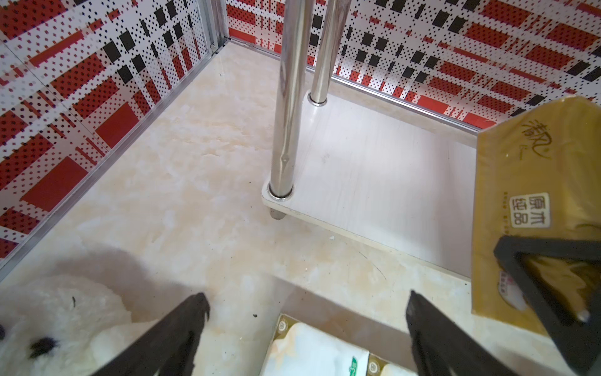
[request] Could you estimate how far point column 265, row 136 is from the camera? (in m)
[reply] Estimated at 0.360 m.
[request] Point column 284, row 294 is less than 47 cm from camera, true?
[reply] yes
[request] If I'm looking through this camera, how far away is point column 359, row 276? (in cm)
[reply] It's 27.9 cm away.
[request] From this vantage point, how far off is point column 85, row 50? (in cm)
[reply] Close to 27.5 cm.
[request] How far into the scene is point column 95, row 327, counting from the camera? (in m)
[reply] 0.171 m from the camera.
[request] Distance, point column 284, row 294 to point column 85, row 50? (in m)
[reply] I'd say 0.391 m.
